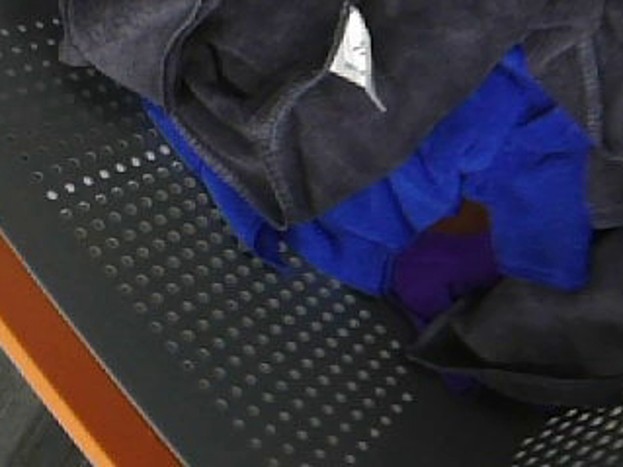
Q: Give the pixel coordinates of a bright blue cloth. Return JSON.
A: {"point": [512, 180]}
Q: What's the depth to the point at [12, 286] in meters? Return JSON.
A: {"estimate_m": 0.385}
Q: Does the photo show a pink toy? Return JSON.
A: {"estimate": false}
Q: For the point at [479, 393] and the point at [586, 84], which is farther from the camera? Return JSON.
A: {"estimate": "point at [479, 393]"}
